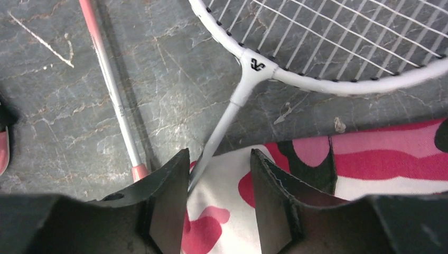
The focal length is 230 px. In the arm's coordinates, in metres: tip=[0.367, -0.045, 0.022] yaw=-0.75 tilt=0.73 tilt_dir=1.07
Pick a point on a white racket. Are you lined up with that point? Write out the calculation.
White racket: pixel (228, 112)
Spot straight below the gripper: (225, 147)
Gap right in the image ~ 0.002 m
Gap up in the image ~ 0.025 m
Image right, in the arm's axes = (cos(yaw), sin(yaw)) = (cos(-0.75), sin(-0.75)) = (0.732, -0.682)
Image up, in the arm's axes = (-sin(yaw), cos(yaw)) = (0.682, 0.732)
Move = gap right * image right + gap up * image up = 0.002 * (0.732, -0.682) + 0.025 * (0.682, 0.732) = (0.019, 0.017) m
New position = tip + move = (0.367, -0.045) + (0.019, 0.017) = (0.386, -0.028) m
Length of the move = sqrt(0.019**2 + 0.017**2) = 0.025 m
Lined up (within 0.02 m)? 0.025 >= 0.02, so no
